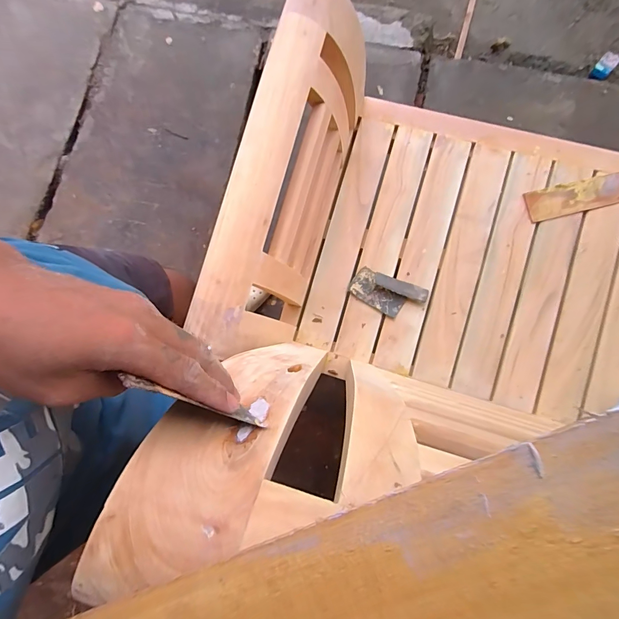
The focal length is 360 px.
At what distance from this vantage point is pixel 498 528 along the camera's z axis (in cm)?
13.4

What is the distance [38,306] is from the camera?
0.169m

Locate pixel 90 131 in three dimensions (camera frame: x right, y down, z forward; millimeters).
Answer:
(-792, -644, 1295)

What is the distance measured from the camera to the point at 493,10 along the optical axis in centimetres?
141.3

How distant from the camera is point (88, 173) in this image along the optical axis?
127.7 centimetres

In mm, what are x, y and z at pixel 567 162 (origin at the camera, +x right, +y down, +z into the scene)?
(537, -306, 744)

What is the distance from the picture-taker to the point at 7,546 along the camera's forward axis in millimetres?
187

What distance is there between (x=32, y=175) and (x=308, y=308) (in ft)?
4.010

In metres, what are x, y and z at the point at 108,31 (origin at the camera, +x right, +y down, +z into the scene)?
(-0.744, -1.031, 1.325)

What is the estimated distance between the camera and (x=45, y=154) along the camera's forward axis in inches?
50.74

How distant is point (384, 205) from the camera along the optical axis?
770 millimetres

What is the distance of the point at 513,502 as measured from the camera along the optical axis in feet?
0.439

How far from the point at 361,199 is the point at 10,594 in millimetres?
755

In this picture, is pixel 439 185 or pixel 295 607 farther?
pixel 439 185

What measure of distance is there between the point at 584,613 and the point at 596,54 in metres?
1.914

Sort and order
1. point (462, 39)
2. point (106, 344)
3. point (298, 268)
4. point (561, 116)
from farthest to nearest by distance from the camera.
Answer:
point (462, 39) → point (561, 116) → point (298, 268) → point (106, 344)

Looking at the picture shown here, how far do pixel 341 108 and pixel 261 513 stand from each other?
650 millimetres

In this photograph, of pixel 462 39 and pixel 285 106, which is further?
pixel 462 39

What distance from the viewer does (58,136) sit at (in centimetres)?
128.9

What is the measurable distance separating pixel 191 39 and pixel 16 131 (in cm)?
70.4

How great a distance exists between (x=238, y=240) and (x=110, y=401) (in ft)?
0.918

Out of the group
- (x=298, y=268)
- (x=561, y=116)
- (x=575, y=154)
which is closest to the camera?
(x=298, y=268)
